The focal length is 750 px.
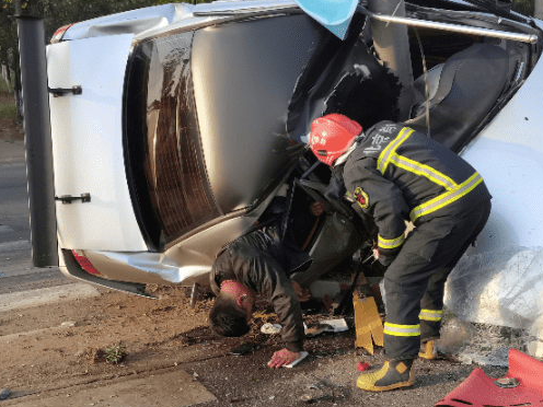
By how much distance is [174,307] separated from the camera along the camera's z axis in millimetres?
4823

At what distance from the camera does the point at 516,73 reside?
377 cm

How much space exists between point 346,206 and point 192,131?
0.89 m

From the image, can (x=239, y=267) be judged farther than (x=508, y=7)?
No

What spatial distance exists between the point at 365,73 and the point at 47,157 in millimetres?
1689

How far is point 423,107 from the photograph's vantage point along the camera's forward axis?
3.93 metres

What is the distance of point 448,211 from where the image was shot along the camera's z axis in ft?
11.0

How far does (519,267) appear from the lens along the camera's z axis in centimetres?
341

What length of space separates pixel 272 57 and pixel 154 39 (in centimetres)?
67

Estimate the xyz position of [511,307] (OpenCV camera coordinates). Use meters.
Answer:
(1.09, 0.47, 3.40)

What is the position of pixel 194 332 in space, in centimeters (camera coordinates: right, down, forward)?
(-44, 74, 438)

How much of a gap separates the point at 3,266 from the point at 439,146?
4.03m

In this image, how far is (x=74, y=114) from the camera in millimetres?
4092

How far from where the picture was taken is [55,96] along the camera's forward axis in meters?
4.13

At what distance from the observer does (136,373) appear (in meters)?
3.85

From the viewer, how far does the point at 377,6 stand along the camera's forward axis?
3821 millimetres

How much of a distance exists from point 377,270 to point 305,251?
0.47 m

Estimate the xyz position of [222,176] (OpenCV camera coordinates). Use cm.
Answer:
(-25, -14, 388)

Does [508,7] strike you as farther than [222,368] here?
Yes

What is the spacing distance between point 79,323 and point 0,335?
1.48ft
